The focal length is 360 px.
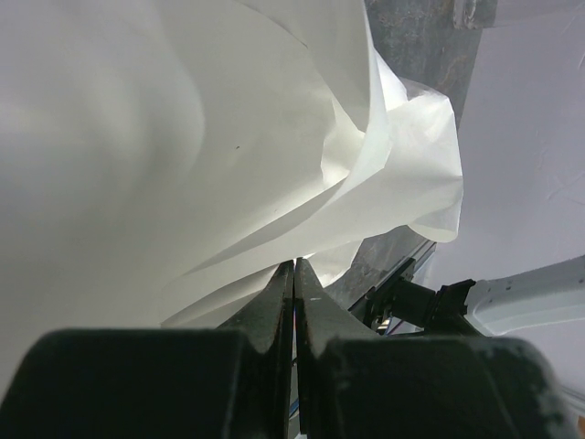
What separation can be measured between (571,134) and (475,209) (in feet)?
0.70

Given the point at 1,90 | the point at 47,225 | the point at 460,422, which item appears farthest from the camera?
the point at 47,225

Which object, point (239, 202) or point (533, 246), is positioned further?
point (533, 246)

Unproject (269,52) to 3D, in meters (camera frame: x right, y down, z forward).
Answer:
(-0.017, -0.099, 0.210)

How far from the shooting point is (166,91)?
16.1 centimetres

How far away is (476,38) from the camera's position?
624 millimetres

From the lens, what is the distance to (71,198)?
0.14 m

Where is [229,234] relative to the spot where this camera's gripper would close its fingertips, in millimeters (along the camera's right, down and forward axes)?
(-39, -10, 67)

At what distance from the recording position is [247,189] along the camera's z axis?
22.2 cm

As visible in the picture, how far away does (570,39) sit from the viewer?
0.61 metres

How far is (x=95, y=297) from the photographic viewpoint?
0.516ft

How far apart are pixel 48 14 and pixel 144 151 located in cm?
5.8

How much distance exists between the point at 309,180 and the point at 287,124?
4.2cm

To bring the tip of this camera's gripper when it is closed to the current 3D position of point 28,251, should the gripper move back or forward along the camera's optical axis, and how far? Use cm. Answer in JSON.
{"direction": "back", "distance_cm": 2.0}

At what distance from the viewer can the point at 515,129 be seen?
688 millimetres

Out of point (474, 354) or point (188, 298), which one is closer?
point (474, 354)

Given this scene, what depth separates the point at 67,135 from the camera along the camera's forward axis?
13.0 cm

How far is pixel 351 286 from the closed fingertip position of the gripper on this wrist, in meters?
0.30

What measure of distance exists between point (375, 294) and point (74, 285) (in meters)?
0.43

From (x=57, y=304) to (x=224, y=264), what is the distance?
0.09 meters

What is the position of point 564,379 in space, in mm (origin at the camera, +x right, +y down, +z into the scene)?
(570, 338, 757)

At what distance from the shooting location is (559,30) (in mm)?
619

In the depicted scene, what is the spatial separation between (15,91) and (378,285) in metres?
0.49

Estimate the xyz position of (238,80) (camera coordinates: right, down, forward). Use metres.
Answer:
(-0.033, -0.078, 0.198)

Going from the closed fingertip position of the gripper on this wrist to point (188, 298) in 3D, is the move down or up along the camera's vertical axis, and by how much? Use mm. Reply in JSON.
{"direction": "down", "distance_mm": 24}

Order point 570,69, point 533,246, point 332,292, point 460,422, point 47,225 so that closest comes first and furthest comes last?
point 460,422 → point 47,225 → point 332,292 → point 570,69 → point 533,246

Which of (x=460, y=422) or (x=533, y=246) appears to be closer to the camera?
(x=460, y=422)
